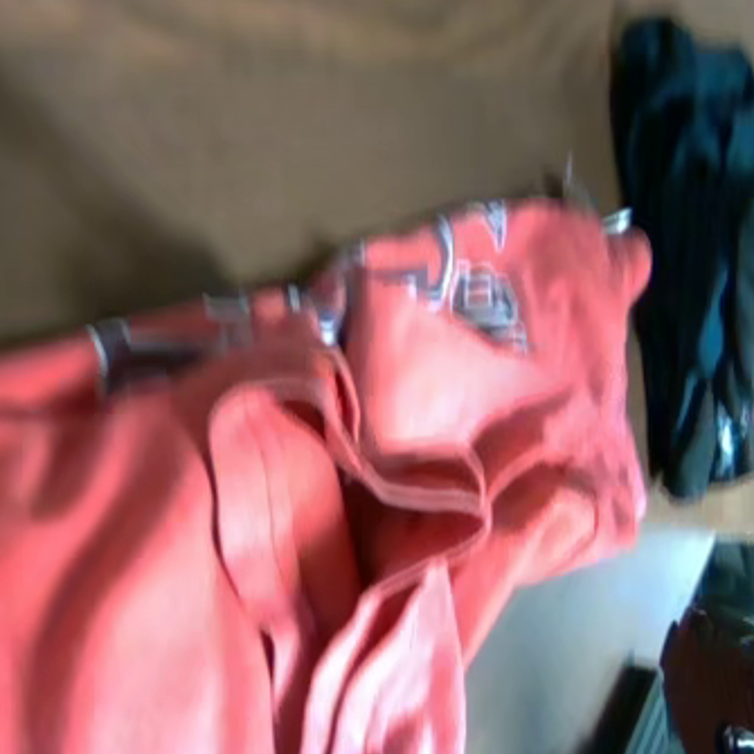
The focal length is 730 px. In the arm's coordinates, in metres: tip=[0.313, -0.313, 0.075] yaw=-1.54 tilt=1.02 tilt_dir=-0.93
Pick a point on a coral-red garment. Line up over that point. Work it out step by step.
Coral-red garment: at (223, 503)
Going straight down, the gripper lands at: (48, 585)
Gap right in the picture ≈ 0.031 m
Gap up in the picture ≈ 0.013 m
Picture right, in the arm's axes = (cos(yaw), sin(yaw)) = (cos(-1.54), sin(-1.54)) = (0.031, -1.000)
Picture up, in the arm's axes = (-sin(yaw), cos(yaw)) = (1.000, 0.031)
Move = gap right * picture right + gap up * picture up = 0.031 * (0.031, -1.000) + 0.013 * (1.000, 0.031) = (0.014, -0.031) m
New position = tip + move = (0.313, -0.313) + (0.014, -0.031) = (0.327, -0.344) m
Length of the move = sqrt(0.014^2 + (-0.031)^2) = 0.034 m
Already lined up (within 0.02 m)? 0.034 >= 0.02, so no
